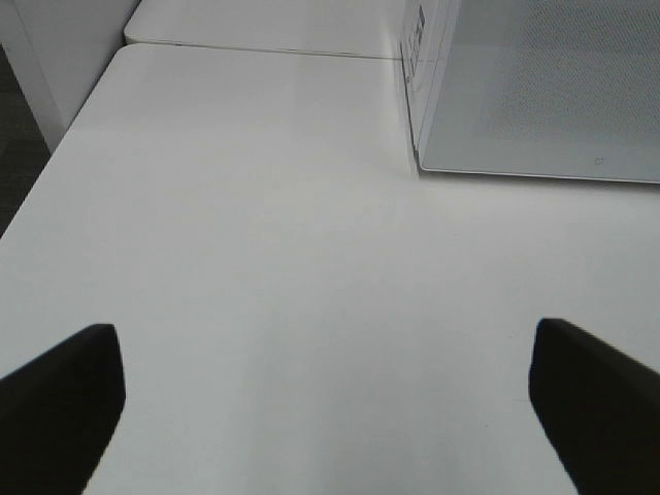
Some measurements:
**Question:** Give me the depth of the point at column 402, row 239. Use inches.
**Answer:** 19.2

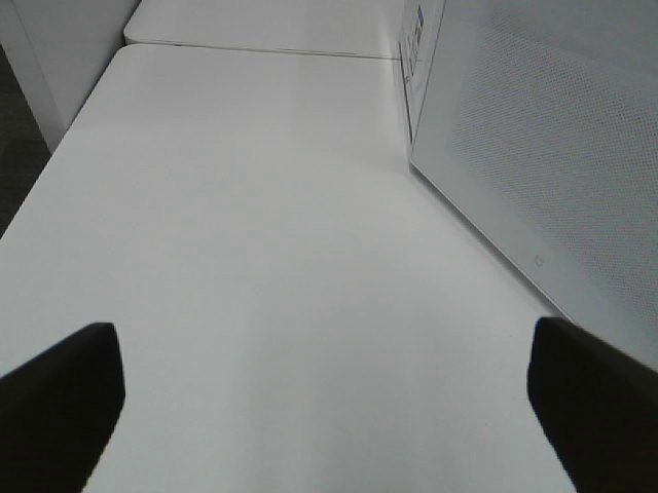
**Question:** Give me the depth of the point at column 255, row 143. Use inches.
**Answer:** 23.0

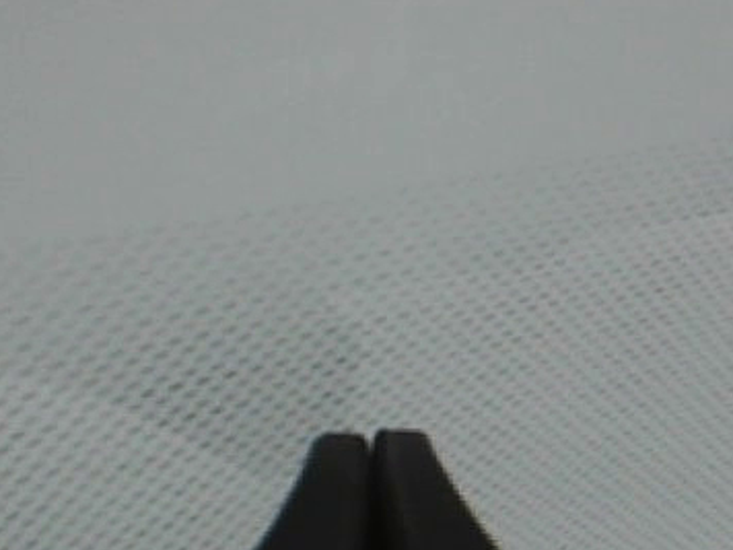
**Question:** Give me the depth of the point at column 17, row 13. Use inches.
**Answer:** 5.8

